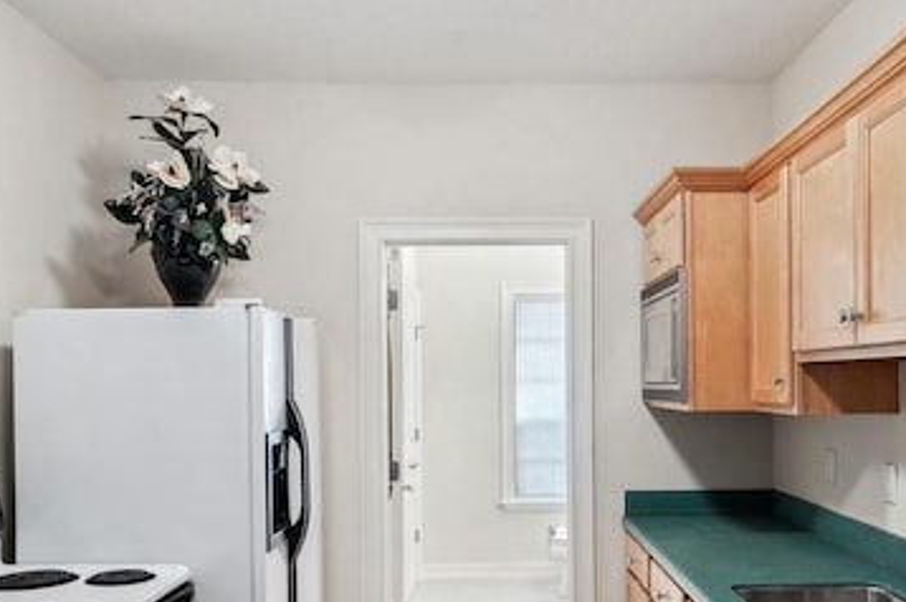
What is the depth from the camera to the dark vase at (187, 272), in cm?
274.2
